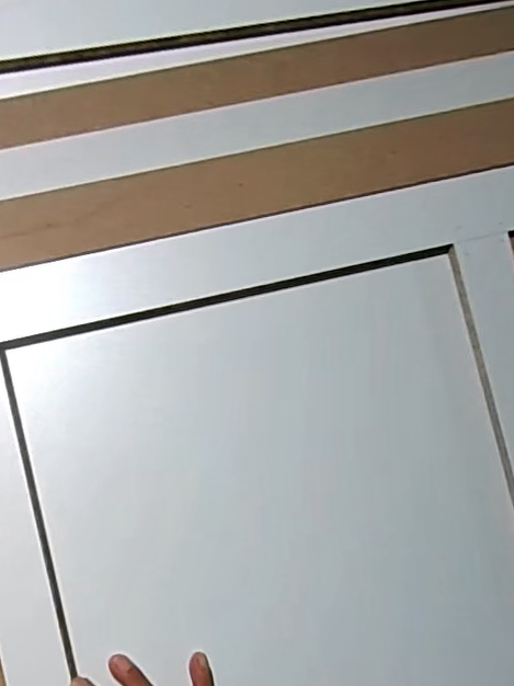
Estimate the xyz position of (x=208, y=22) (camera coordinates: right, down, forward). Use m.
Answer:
(-0.040, -0.240, 0.526)

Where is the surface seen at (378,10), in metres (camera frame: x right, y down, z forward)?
(0.090, -0.251, 0.542)

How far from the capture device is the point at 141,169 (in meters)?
0.49

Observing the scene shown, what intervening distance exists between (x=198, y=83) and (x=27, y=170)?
0.484 feet

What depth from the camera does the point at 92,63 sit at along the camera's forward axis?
1.681 ft

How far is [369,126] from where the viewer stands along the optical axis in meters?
0.53

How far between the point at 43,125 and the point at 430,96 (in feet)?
0.98

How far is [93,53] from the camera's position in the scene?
0.51 metres

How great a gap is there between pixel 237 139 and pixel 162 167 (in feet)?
0.20

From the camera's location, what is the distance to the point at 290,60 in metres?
0.53

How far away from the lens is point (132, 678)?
42.3cm

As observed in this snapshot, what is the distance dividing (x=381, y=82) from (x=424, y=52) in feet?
0.15

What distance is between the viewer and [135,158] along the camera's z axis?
0.49 meters

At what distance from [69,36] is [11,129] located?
88 millimetres

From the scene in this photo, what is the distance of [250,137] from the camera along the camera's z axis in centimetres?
50.2

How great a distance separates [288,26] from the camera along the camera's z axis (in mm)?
532

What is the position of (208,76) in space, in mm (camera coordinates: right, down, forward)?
(-40, -200, 523)
